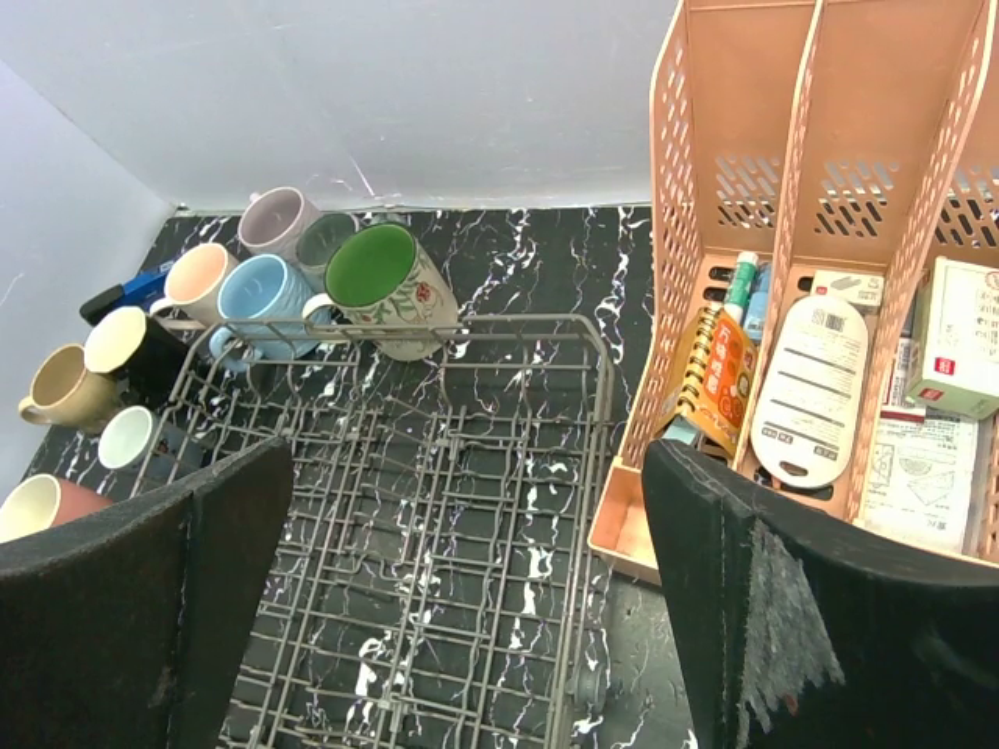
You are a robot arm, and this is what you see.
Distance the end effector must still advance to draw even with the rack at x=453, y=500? roughly 0.200 metres
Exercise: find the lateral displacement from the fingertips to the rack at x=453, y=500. left by 0.033 metres
